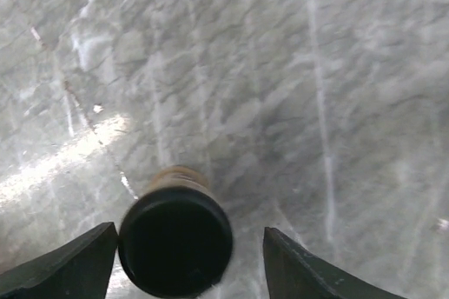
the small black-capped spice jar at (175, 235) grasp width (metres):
0.04
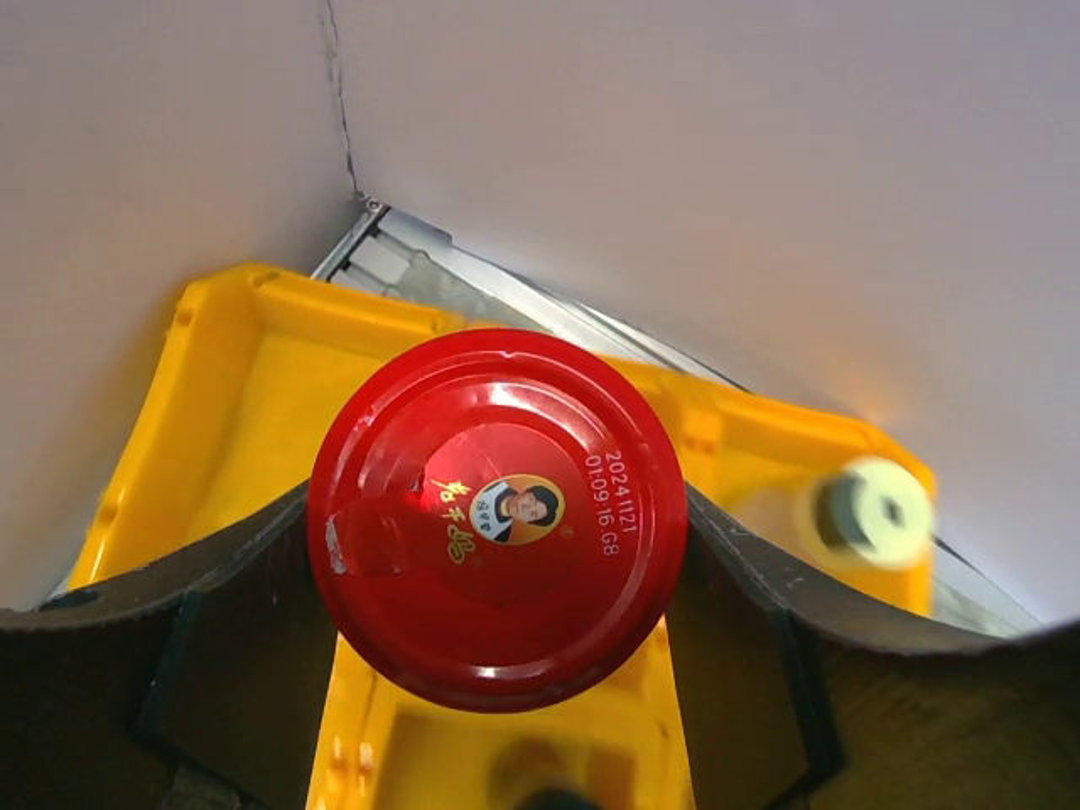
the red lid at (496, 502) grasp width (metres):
0.06
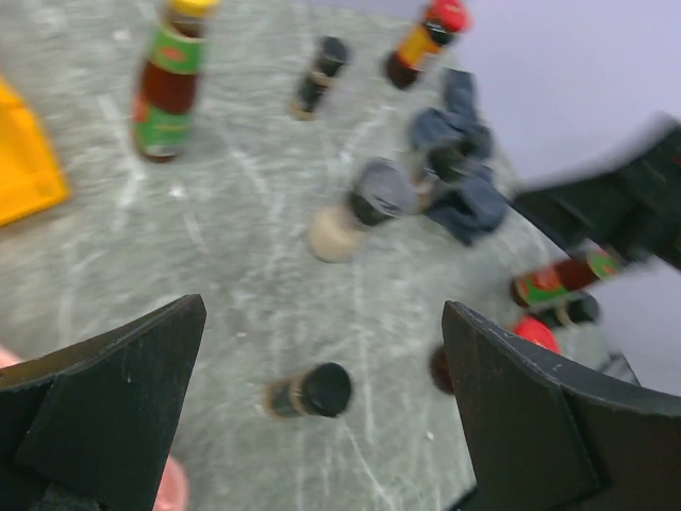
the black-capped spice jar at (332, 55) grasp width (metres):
0.03
